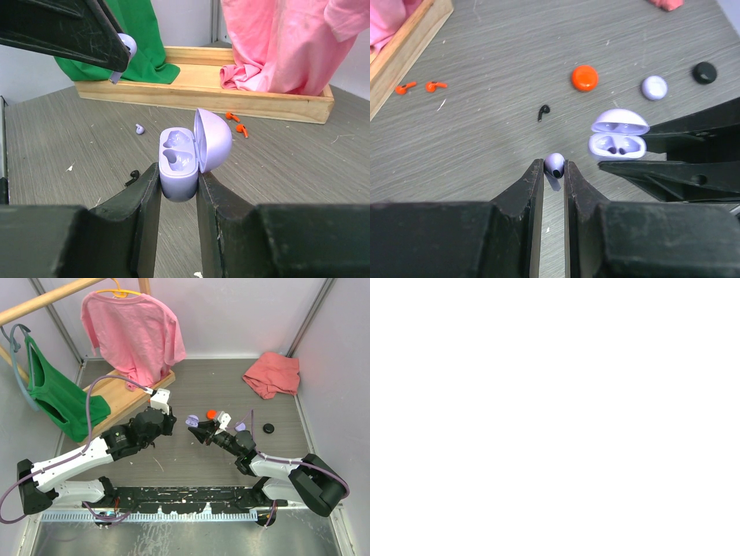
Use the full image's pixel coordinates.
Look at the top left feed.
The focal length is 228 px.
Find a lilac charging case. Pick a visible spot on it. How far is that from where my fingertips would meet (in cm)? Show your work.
Where the fingertips would meet: pixel (178, 168), depth: about 14.9 cm
Lilac charging case: pixel (179, 156), depth: about 12.3 cm
Forward = object depth - fingertip depth = 12.3 - 14.9 = -2.6 cm
Right of the fingertips: about 0.1 cm
Down from the fingertips: about -1.0 cm
Straight-line distance = sqrt(forward^2 + right^2 + down^2) = sqrt((-2.6)^2 + 0.1^2 + (-1.0)^2) = 2.8 cm
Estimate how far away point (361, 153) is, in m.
0.38
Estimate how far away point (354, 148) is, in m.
0.39
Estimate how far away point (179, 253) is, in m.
0.28
